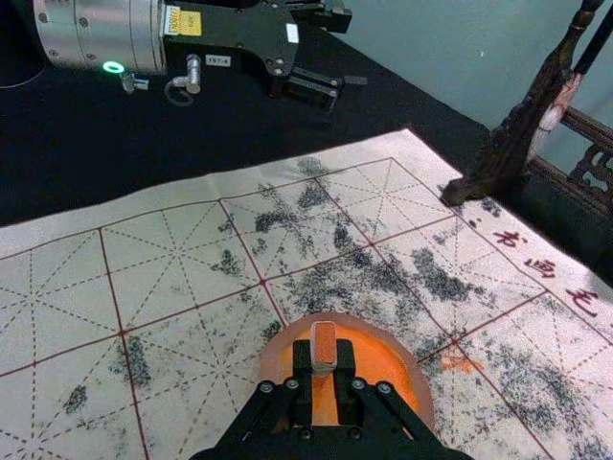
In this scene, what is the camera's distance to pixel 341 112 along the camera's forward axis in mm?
476

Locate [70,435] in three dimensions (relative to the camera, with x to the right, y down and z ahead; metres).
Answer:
(-0.124, 0.109, 0.198)

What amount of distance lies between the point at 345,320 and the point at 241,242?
10.7 centimetres

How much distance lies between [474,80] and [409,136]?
123 millimetres

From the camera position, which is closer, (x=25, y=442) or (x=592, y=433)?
(x=25, y=442)

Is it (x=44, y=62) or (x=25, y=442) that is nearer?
(x=25, y=442)

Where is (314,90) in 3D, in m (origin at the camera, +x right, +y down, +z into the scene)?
(0.007, -0.100, 0.270)

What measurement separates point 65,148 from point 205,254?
205 mm

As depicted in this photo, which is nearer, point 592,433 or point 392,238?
point 592,433

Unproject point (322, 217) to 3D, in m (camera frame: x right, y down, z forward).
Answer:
(0.016, -0.012, 0.335)

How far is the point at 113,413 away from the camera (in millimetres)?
207

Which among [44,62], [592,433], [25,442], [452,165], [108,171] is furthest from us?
[452,165]

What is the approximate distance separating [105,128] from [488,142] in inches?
14.98

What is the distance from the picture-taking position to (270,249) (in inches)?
11.89

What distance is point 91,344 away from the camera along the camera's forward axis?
0.769 ft

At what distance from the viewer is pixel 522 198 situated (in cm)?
37.5

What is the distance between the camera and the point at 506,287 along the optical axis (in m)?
0.293

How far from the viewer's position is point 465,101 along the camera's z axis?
0.492 metres

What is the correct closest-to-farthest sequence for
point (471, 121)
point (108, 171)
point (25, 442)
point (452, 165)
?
point (25, 442)
point (108, 171)
point (452, 165)
point (471, 121)

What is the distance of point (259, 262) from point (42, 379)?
0.152 metres

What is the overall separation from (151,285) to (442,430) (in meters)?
0.210

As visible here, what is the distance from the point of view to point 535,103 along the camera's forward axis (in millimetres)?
302

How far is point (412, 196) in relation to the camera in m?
0.365
